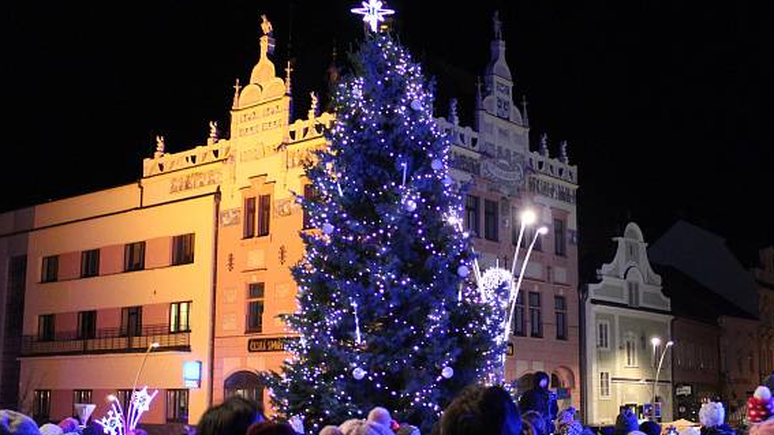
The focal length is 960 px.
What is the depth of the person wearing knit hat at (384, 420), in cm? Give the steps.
Edge pixels: (368, 413), (399, 426)
True span ≈ 38.5 cm
Span in the image = sqrt((399 - 368)^2 + (426 - 413)^2) = 34 px
Distance = focal length * true span / span in the image = 960 * 38.5 / 34 = 1087.1 cm
